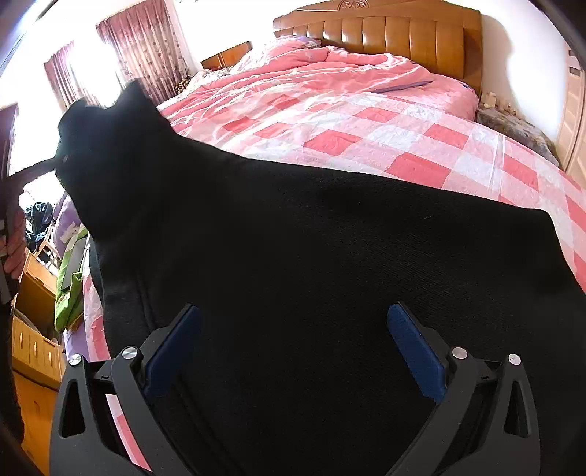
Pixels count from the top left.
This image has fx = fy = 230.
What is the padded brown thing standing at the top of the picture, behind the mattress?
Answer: It is the headboard of a bed, with a wooden frame.
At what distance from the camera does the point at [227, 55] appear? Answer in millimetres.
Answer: It's 2076 millimetres away.
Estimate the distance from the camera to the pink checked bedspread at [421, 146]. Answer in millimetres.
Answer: That's 218 millimetres.
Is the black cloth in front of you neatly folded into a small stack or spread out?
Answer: It is spread out across the bed rather than folded into a stack.
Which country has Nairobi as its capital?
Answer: Nairobi is the capital of Kenya.
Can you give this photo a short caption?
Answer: A gripper handles a black garment spread over a bed in a bright bedroom.
